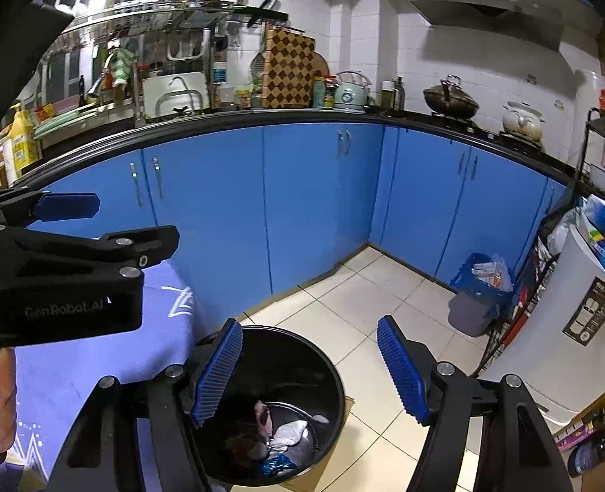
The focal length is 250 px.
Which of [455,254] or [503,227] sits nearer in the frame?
[503,227]

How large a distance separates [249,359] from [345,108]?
1.395m

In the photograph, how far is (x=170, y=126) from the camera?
1.749 feet

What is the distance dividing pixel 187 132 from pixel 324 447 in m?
0.711

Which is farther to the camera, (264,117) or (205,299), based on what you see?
(205,299)

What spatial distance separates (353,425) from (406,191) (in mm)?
1076

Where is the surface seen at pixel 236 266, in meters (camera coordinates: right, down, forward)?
(-0.238, 0.073, 0.886)

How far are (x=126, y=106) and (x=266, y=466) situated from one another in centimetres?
129.9

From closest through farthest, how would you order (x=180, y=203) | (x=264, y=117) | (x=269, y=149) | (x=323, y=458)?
(x=323, y=458) < (x=180, y=203) < (x=264, y=117) < (x=269, y=149)

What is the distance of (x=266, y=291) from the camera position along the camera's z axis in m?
1.048

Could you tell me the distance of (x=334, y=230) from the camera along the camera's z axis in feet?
3.853

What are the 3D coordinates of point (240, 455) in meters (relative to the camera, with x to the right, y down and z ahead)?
(-0.118, 0.384, 0.333)

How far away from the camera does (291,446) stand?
1.212ft

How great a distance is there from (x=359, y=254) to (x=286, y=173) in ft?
2.590

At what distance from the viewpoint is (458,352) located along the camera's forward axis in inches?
33.24

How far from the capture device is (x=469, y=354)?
2.716ft

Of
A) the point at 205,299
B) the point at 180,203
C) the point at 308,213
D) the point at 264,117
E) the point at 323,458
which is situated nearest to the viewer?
the point at 323,458

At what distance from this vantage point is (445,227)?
1082 mm

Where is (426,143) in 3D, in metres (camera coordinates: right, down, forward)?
(0.575, -0.485, 1.002)

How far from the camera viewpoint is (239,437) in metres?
0.367

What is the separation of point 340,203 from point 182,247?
0.712 metres

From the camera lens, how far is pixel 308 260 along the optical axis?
1.146 metres

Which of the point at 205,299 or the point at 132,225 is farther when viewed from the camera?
the point at 205,299
